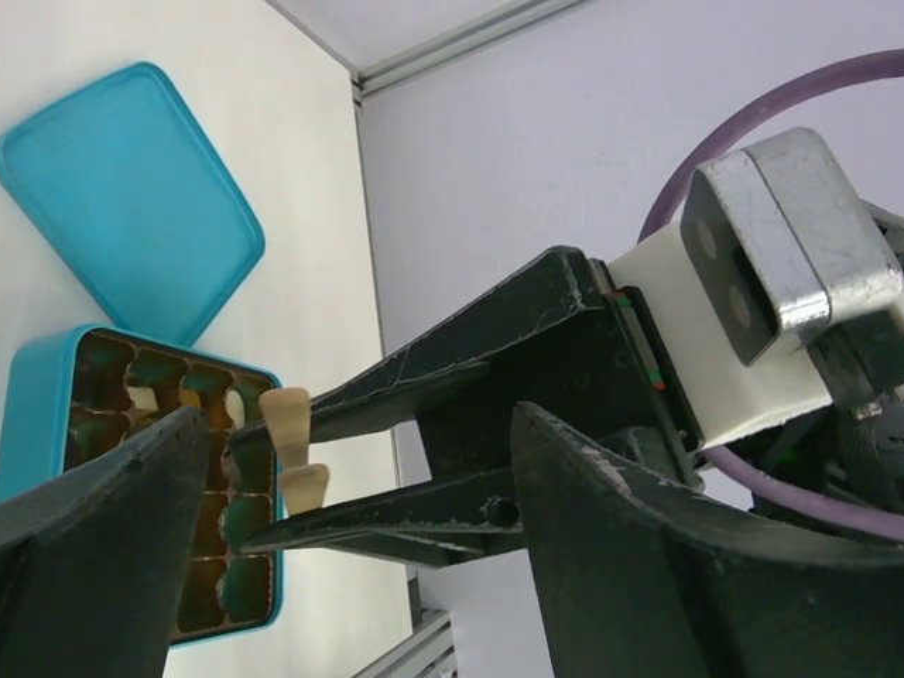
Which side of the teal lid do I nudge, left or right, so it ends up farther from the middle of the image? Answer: right
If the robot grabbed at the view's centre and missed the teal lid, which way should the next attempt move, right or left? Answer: left
